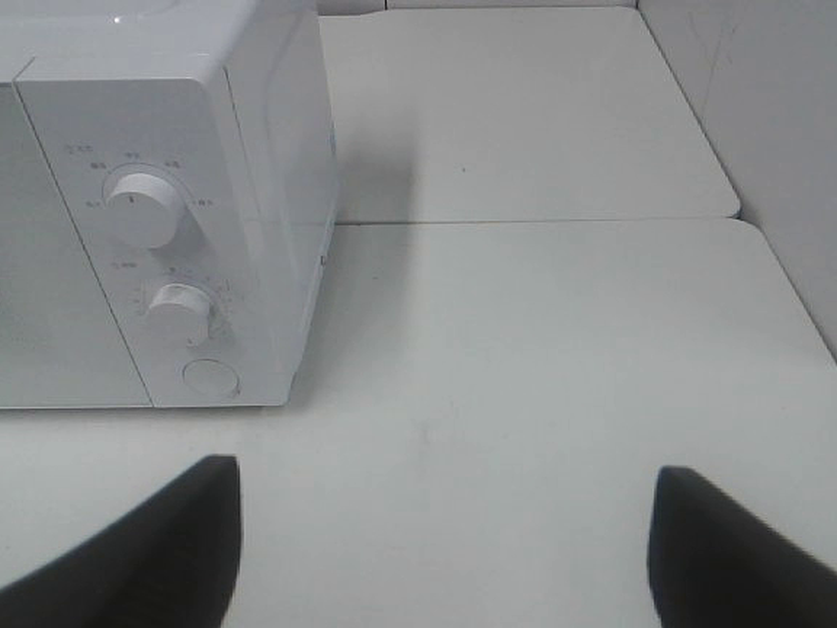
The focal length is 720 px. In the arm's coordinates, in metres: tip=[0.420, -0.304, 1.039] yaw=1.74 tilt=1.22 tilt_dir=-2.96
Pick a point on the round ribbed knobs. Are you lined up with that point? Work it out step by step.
Round ribbed knobs: pixel (146, 208)
Where the gripper would land if lowered vertically: below the image
Error right in the image ≈ -0.153 m
Error up in the image ≈ 0.249 m
Image right, in the arm's axes = (cos(yaw), sin(yaw)) = (cos(1.74), sin(1.74)) = (-0.168, 0.986)
Image up, in the arm's axes = (-sin(yaw), cos(yaw)) = (-0.986, -0.168)
Move = error right · image right + error up · image up = -0.153 · (-0.168, 0.986) + 0.249 · (-0.986, -0.168) = (-0.220, -0.193) m
New position = tip + move = (0.420, -0.304) + (-0.220, -0.193) = (0.200, -0.497) m
Length of the move = √((-0.220)² + (-0.193)²) = 0.293 m
Lined up (within 0.02 m)? 0.293 ≥ 0.02, so no
